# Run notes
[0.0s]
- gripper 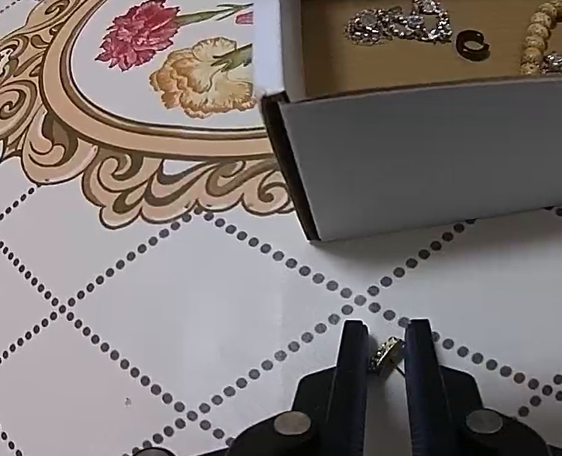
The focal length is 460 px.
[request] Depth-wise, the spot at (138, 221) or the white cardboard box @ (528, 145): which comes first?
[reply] The nearer one is the white cardboard box @ (528, 145).
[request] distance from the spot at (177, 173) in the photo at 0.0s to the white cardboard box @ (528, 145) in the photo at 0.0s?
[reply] About 117mm.
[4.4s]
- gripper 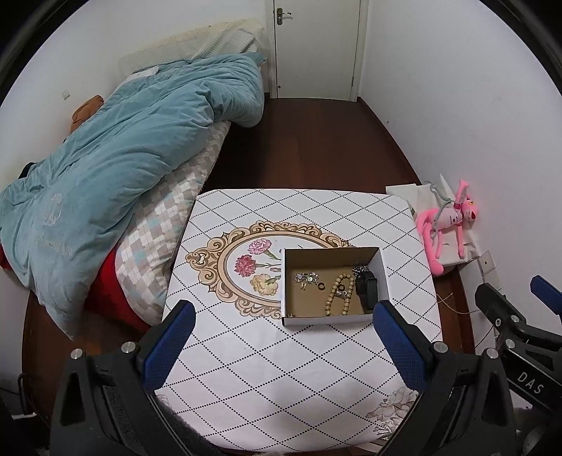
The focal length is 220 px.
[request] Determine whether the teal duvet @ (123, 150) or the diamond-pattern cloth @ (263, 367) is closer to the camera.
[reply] Looks like the diamond-pattern cloth.
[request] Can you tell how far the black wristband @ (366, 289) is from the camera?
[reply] Roughly 361mm from the viewpoint.
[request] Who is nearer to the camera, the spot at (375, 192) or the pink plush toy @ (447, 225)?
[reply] The pink plush toy @ (447, 225) is closest.
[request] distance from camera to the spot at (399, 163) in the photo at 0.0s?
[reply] Somewhere near 102mm.
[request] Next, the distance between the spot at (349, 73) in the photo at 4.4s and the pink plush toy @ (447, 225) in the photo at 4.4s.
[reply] The distance is about 1847mm.
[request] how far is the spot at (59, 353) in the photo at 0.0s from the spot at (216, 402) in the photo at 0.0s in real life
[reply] About 62mm.
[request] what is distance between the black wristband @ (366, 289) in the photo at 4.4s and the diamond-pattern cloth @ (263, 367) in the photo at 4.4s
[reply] That's roughly 227mm.
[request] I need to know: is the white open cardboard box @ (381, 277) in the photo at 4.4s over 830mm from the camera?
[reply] No.
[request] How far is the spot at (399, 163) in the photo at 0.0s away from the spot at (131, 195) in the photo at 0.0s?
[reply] That's roughly 103mm.
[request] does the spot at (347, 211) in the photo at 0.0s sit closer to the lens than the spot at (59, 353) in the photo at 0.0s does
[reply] Yes.
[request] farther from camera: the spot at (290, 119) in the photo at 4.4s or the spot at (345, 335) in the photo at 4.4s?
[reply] I'd go with the spot at (290, 119) in the photo at 4.4s.
